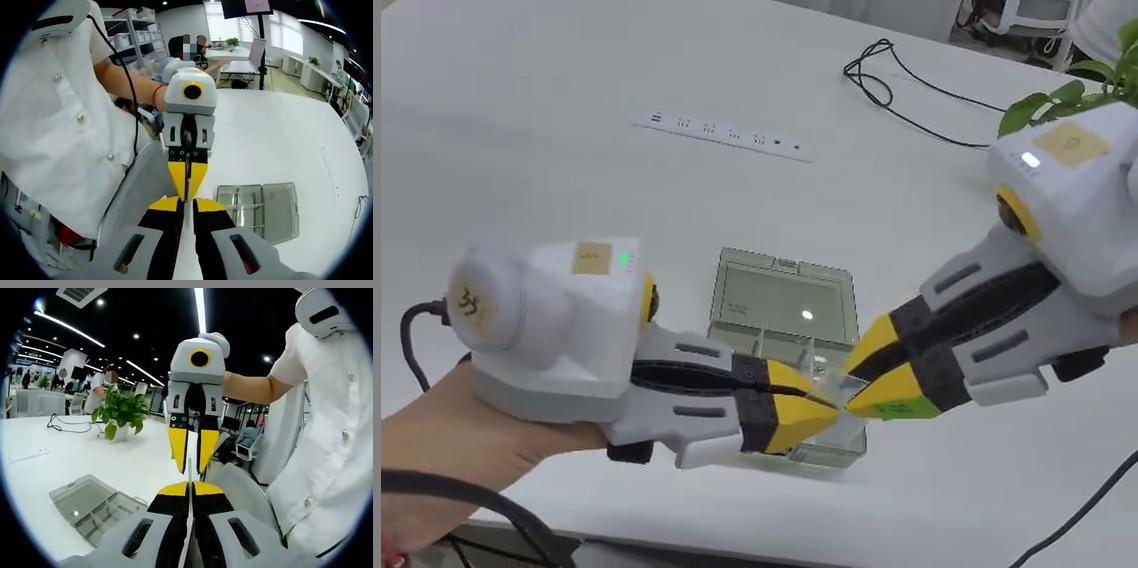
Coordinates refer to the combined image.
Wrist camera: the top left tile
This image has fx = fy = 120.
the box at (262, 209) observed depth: 220 mm
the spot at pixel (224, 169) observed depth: 356 mm
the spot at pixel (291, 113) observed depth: 458 mm
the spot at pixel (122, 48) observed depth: 1176 mm
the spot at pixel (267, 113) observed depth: 485 mm
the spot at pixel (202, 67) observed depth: 3243 mm
